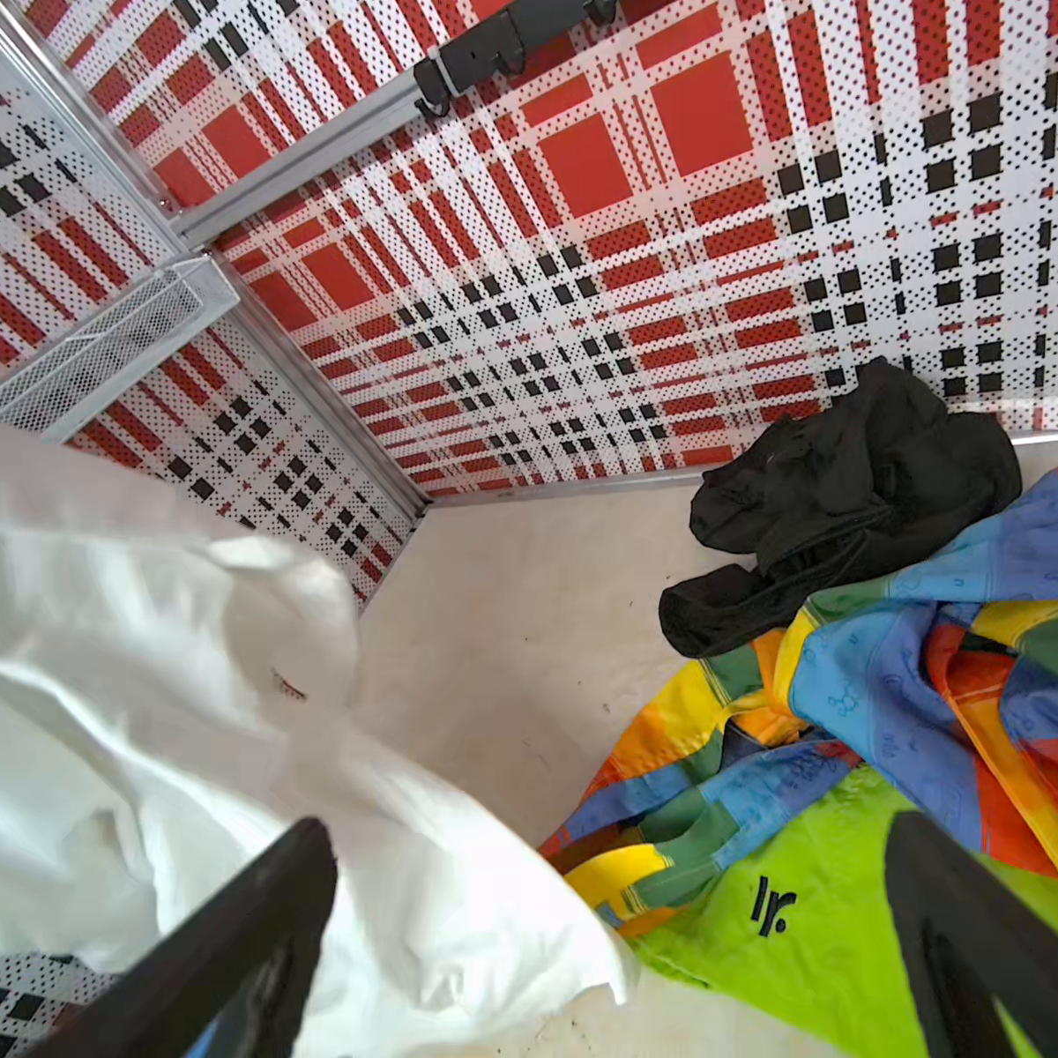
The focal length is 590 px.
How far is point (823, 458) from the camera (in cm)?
54.0
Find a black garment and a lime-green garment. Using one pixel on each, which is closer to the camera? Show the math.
Black garment: pixel (855, 487), depth ≈ 47.3 cm
Lime-green garment: pixel (814, 964), depth ≈ 33.8 cm
Compare the depths: 33.8 < 47.3
Closer: lime-green garment
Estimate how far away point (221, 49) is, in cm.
56.1
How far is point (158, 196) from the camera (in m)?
0.703
